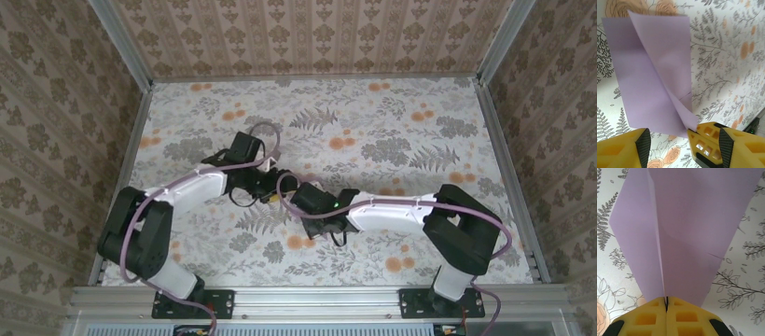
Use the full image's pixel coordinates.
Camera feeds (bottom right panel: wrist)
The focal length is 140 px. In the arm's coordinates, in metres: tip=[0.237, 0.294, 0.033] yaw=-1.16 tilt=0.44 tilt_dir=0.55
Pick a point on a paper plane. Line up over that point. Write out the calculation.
Paper plane: pixel (691, 231)
Going straight down, the gripper lands at: (667, 294)
Error right in the image: about 0.021 m
Error up in the image: about 0.052 m
Image right, in the arm's axes = (cos(yaw), sin(yaw)) = (cos(-1.16), sin(-1.16)) = (0.399, -0.917)
Image up, in the arm's axes = (-sin(yaw), cos(yaw)) = (0.917, 0.399)
Move = error right * image right + error up * image up = 0.021 * (0.399, -0.917) + 0.052 * (0.917, 0.399) = (0.056, 0.001) m
New position = tip + move = (0.237, 0.294) + (0.056, 0.001) = (0.293, 0.295) m
Distance to move = sqrt(0.056^2 + 0.001^2) = 0.056 m
Lined up before the move (within 0.02 m)? 0.056 >= 0.02, so no
